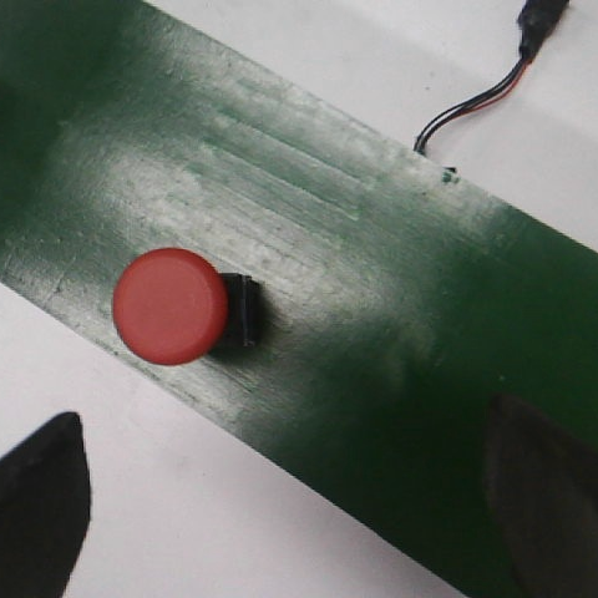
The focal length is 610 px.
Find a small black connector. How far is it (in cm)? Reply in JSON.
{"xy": [536, 34], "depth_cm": 30.9}
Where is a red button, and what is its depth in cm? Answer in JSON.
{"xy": [171, 293], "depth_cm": 18.0}
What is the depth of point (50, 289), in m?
0.257
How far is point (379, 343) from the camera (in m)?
0.246
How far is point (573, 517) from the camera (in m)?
0.087
